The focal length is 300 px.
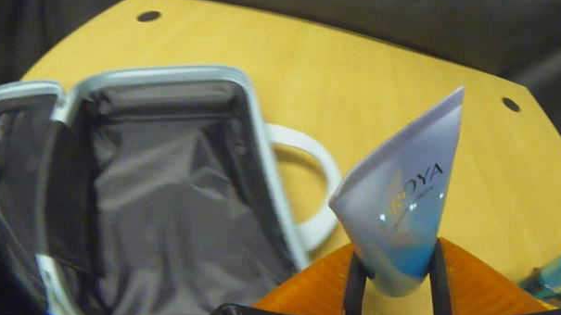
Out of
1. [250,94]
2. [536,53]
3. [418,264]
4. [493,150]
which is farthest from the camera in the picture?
[536,53]

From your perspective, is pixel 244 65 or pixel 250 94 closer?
pixel 250 94

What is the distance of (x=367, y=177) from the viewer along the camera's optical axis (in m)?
0.079

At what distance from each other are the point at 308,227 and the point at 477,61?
64.9 cm

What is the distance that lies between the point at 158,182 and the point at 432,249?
0.271 meters

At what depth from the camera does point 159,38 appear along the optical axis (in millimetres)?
495

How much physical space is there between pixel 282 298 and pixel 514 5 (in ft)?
2.423

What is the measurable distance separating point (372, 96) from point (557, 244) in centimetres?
39.6

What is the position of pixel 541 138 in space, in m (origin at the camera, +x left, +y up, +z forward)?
(-0.519, 0.032, 0.429)

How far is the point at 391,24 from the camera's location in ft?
1.828

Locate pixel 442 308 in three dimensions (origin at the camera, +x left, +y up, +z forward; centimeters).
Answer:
(-4.5, -5.7, 7.4)

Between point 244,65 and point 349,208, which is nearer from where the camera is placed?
point 349,208

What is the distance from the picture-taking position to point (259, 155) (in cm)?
27.4

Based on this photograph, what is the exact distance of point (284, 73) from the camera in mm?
465

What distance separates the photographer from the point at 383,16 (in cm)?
54.6

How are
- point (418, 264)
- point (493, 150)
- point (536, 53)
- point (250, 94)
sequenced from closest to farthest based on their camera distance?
point (418, 264)
point (250, 94)
point (493, 150)
point (536, 53)

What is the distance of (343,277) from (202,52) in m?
0.478

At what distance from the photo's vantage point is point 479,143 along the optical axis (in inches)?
15.81

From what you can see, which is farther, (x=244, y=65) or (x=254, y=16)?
(x=254, y=16)

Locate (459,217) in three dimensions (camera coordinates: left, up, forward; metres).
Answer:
(-0.207, -0.089, 0.304)

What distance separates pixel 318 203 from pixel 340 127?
0.464 ft

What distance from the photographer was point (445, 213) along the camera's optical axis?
12.10 inches

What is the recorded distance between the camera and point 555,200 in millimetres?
319
